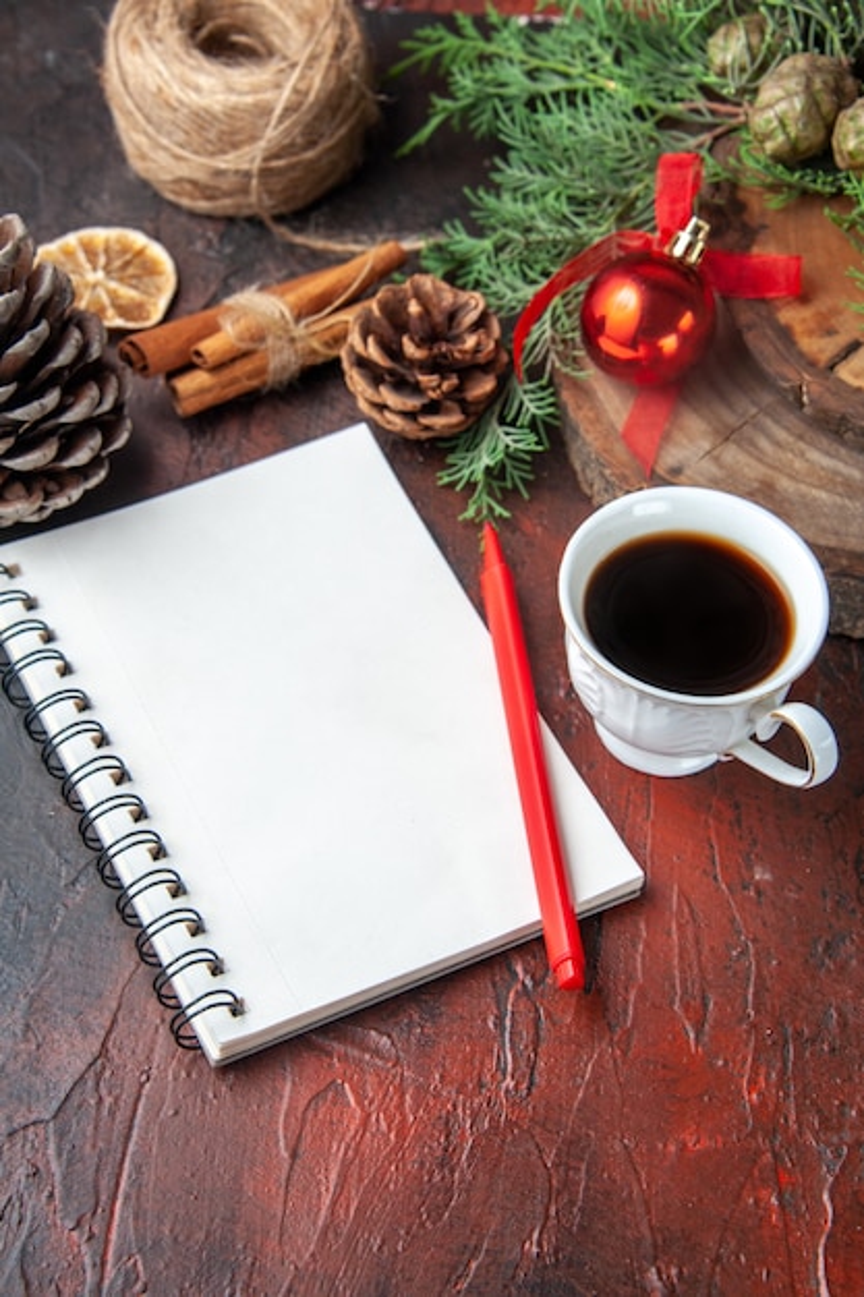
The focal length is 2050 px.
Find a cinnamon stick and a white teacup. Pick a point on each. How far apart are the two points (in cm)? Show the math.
Cinnamon stick: at (295, 293), depth ≈ 67.1 cm
White teacup: at (717, 703), depth ≈ 53.7 cm
Difference across the image ≈ 17.7 cm
Depth difference = 67.1 − 53.7 = 13.4 cm
Distance = √(difference across the image² + depth difference²) = √(17.7² + 13.4²) = 22.2 cm
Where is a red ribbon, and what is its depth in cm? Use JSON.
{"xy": [713, 270], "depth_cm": 63.0}
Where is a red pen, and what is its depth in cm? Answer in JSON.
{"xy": [531, 767], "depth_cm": 58.1}
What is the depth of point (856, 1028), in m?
0.560
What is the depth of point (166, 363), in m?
0.655
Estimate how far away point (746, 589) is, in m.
0.572
